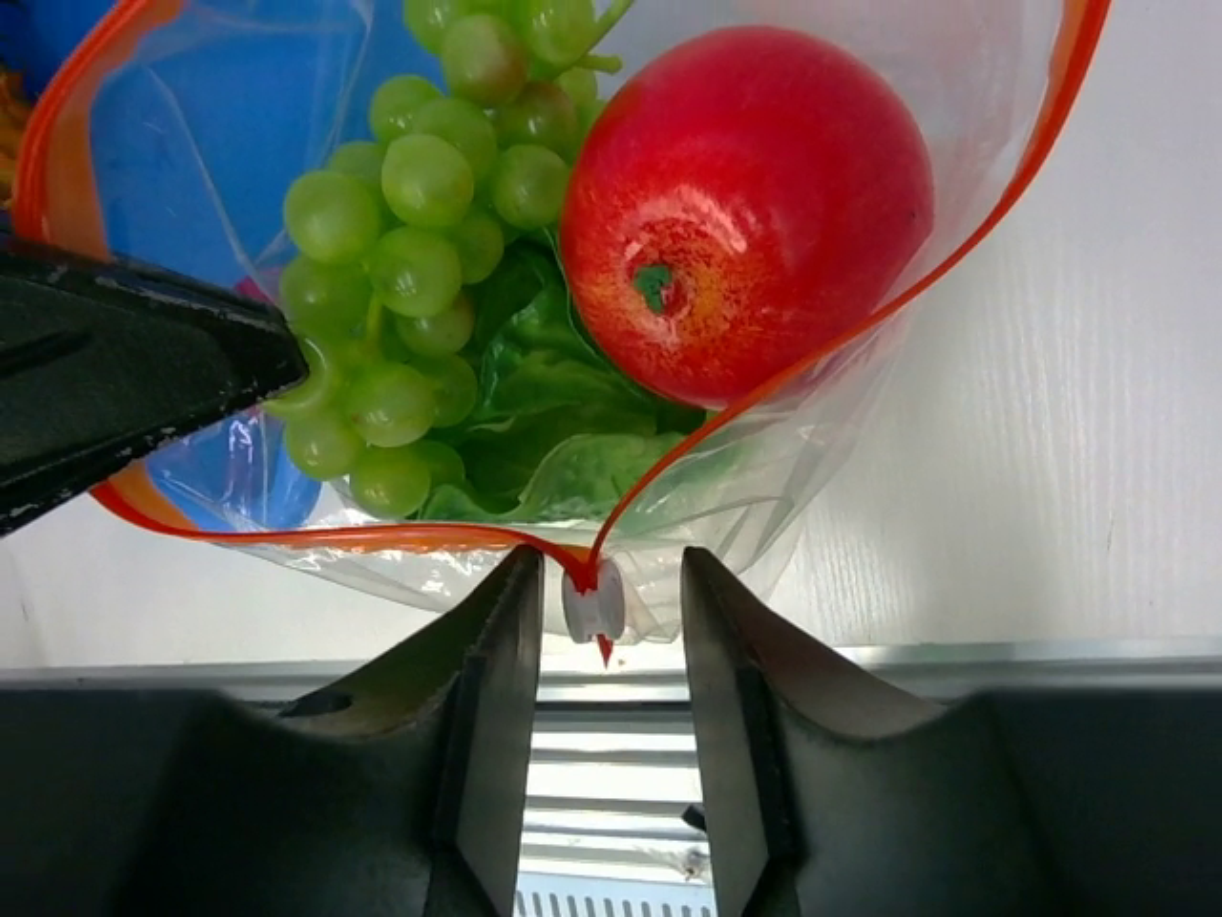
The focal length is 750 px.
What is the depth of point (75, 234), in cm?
12.6
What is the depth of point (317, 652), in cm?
44.5
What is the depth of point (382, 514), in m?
0.170
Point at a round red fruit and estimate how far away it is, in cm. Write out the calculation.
Pixel: (749, 205)
Edges: (649, 66), (827, 342)
Size in the image = sqrt((827 - 649)**2 + (342 - 66)**2) = 328 px
Real size ~ 6.4 cm
Distance = focal length * real size / size in the image = 750 * 6.4 / 328 = 14.6 cm
